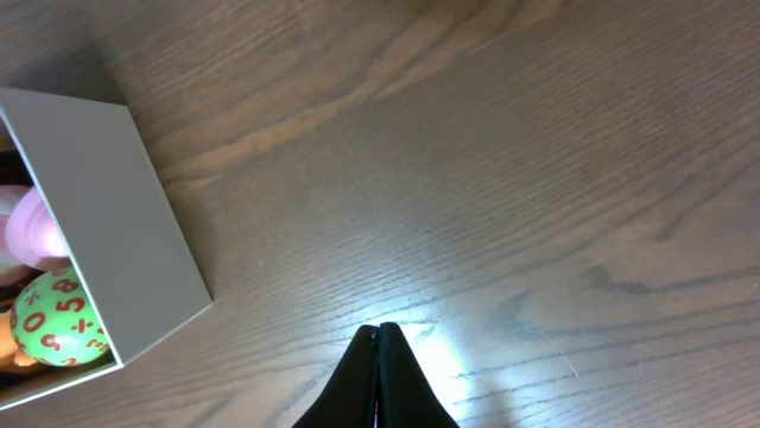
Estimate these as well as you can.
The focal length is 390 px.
(1) Suppose a grasp at the current spot misses the green ball located at (56, 327). Seen from the camera, which side of the empty grasp is the green ball located at (56, 327) on, left or right?
A) right
B) left
Solution: B)
(2) If each object's y is its pixel distance from the top edge of the image, which is farther from zero, the pink toy located at (36, 244) or the green ball located at (56, 327)?
A) the green ball
B) the pink toy
Solution: A)
(3) Sliding the pink toy located at (36, 244) straight sideways out of the frame, which way is the longer trip, left or right?
A) right
B) left
Solution: A)
(4) Which image half, left or right, should the arm drop a lid in so it shares a side with the green ball located at (56, 327)?
A) right
B) left
Solution: B)
